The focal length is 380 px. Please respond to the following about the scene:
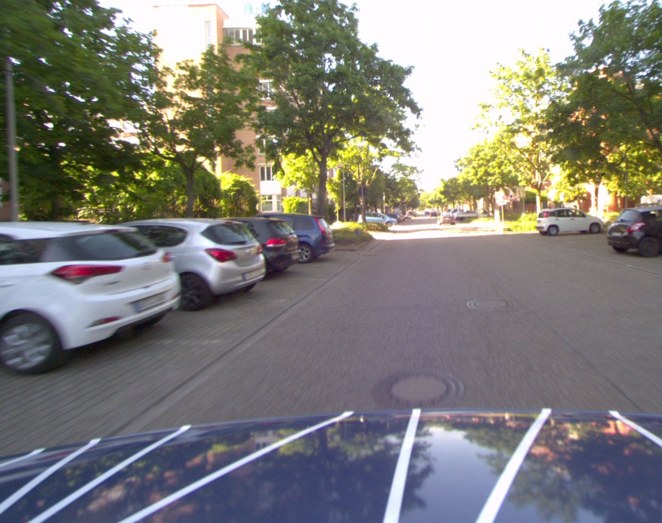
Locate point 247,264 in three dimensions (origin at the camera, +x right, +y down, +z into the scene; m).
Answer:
(-1.38, 0.01, 7.47)

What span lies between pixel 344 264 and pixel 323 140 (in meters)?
7.44

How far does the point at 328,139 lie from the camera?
19.5 m

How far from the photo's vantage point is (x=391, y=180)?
73.2m

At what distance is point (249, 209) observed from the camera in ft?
163

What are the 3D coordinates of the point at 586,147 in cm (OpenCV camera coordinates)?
(1183, -520, 1531)

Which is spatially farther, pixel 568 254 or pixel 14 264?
pixel 568 254

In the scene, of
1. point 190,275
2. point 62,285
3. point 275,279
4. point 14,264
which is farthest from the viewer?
point 275,279

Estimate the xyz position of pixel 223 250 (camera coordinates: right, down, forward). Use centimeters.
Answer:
(-169, -23, 706)

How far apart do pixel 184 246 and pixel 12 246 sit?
2.36 m

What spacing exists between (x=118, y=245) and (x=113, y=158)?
12523 mm

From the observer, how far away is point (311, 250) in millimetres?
12603

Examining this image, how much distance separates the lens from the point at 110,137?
1507 cm

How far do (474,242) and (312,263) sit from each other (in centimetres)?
1034

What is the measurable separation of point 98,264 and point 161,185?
944 inches

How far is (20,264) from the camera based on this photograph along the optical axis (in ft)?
15.4

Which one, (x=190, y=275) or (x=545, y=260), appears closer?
(x=190, y=275)

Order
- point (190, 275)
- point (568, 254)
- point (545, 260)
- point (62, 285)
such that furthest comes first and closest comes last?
point (568, 254) → point (545, 260) → point (190, 275) → point (62, 285)

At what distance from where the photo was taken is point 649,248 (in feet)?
30.6

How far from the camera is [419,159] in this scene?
30.2 metres

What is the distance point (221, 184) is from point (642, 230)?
31.4 meters

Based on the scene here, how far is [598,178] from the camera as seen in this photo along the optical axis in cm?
2275

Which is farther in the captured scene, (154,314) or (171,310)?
(171,310)
